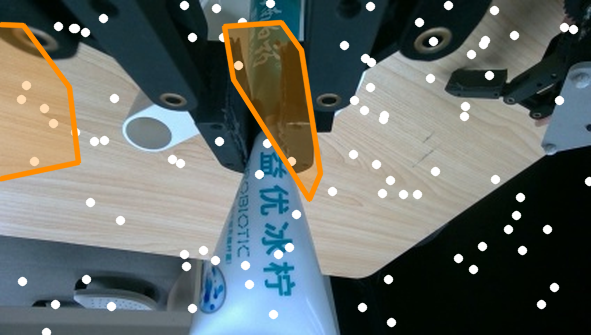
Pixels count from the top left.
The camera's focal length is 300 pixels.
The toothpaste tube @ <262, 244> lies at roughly 75mm from the camera.
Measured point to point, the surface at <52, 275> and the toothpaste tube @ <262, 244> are 1944mm apart.
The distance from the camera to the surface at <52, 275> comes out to 1504mm.
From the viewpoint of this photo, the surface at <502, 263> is 1255mm away.
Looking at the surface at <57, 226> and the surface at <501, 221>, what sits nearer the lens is the surface at <57, 226>.
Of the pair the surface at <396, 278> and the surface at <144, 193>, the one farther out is the surface at <396, 278>.
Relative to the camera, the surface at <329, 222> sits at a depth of 400mm.
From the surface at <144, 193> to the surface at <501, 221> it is 1465mm.
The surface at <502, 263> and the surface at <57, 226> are 1493mm apart.
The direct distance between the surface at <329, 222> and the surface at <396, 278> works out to 1504mm.
